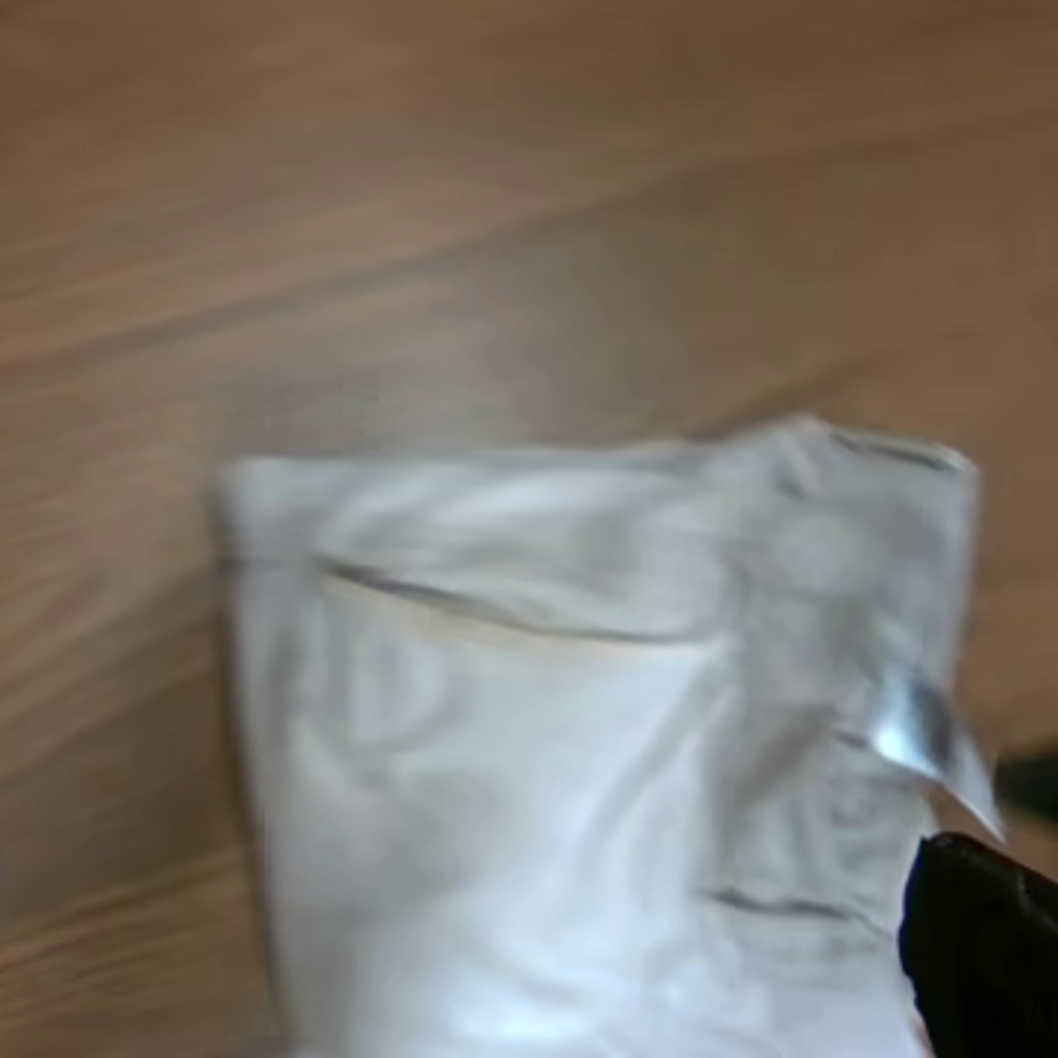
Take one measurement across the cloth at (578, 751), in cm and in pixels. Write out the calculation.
Actual span ≈ 29.4 cm
Edge pixels: (247, 770), (963, 731)
Apparent span = √((963 − 247)² + (770 − 731)²) = 717 px
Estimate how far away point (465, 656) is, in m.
0.335
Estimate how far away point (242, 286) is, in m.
0.395
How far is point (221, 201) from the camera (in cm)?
39.7
